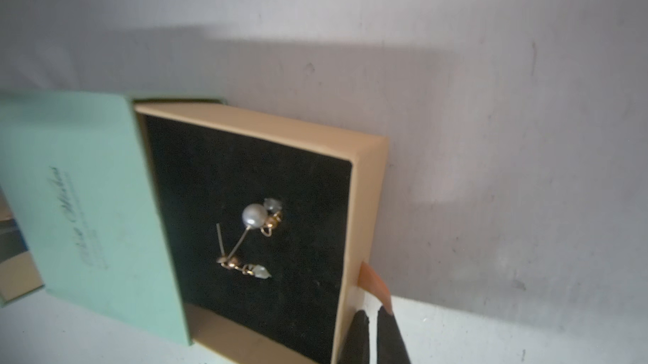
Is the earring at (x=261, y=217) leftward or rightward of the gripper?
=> left
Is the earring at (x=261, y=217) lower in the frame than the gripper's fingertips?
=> no
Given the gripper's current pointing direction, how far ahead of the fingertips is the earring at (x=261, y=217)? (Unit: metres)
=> around 0.017 metres
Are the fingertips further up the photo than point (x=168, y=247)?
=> no
